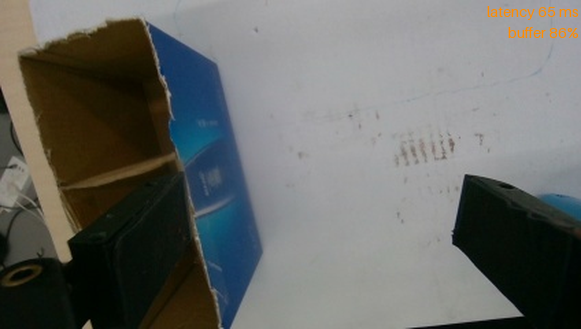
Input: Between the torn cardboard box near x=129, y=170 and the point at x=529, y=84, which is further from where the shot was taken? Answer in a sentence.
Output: Between the point at x=529, y=84 and the torn cardboard box near x=129, y=170, the greater distance from the camera belongs to the point at x=529, y=84.
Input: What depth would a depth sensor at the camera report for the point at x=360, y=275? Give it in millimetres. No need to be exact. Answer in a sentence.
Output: Relative to the camera, the point at x=360, y=275 sits at a depth of 388 millimetres.
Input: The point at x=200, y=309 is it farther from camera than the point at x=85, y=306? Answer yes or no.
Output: yes
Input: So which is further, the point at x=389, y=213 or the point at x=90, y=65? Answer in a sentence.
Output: Comparing the point at x=389, y=213 with the point at x=90, y=65, the object at greater depth is the point at x=389, y=213.
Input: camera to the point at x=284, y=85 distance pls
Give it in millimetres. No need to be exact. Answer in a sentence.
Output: Measured from the camera, the point at x=284, y=85 is 356 millimetres away.
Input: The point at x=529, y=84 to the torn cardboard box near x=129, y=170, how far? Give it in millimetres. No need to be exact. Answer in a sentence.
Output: From the point at x=529, y=84 to the torn cardboard box near x=129, y=170 it is 416 millimetres.
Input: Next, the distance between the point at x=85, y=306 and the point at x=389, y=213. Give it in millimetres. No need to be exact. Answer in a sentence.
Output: The distance separating the point at x=85, y=306 and the point at x=389, y=213 is roughly 353 millimetres.
